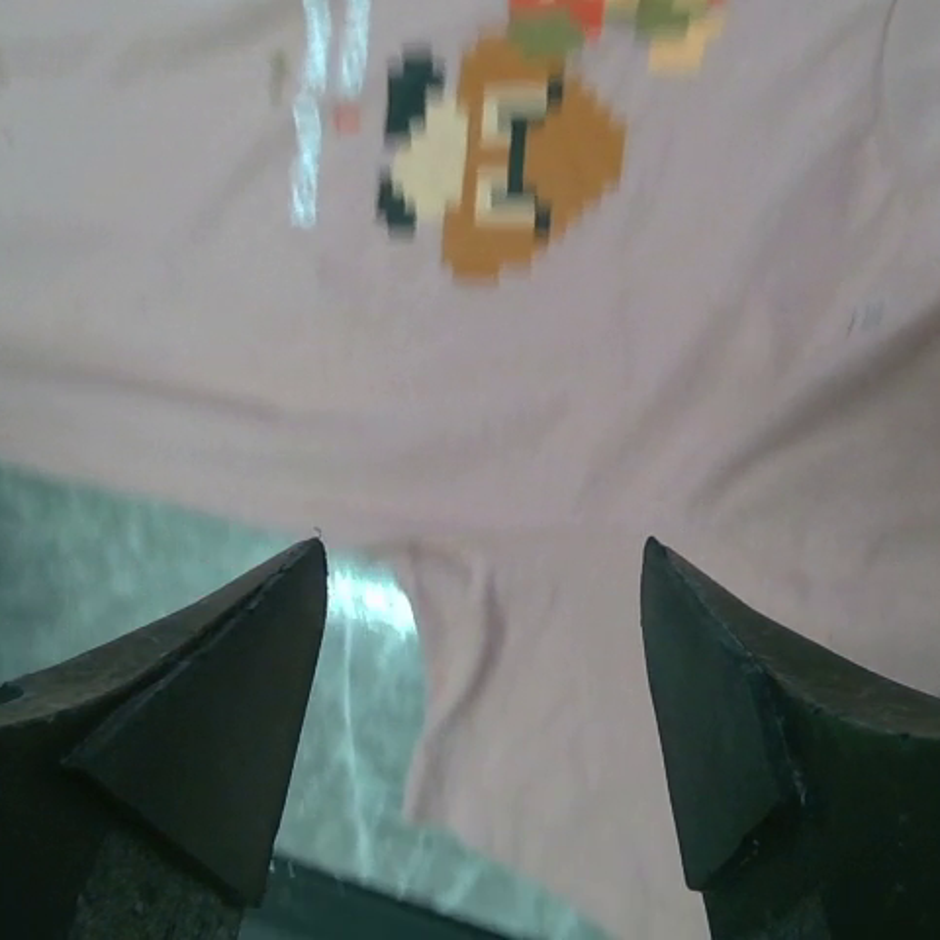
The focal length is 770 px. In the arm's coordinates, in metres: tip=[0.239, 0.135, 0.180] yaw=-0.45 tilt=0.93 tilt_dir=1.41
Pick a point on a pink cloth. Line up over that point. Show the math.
Pink cloth: at (741, 284)
Where the gripper would land: (654, 513)
Offset right in the image ≈ 0.034 m
Offset up in the image ≈ 0.089 m
Image right, in the arm's axes = (cos(yaw), sin(yaw)) = (cos(-0.45), sin(-0.45)) = (0.900, -0.435)
Image up, in the arm's axes = (-sin(yaw), cos(yaw)) = (0.435, 0.900)
Move = offset right × image right + offset up × image up = 0.034 × (0.900, -0.435) + 0.089 × (0.435, 0.900) = (0.069, 0.065) m
Goal = tip + move = (0.239, 0.135) + (0.069, 0.065) = (0.308, 0.200) m
Distance to move = √(0.069² + 0.065²) = 0.095 m
Already lined up (within 0.02 m)? 0.095 ≥ 0.02, so no
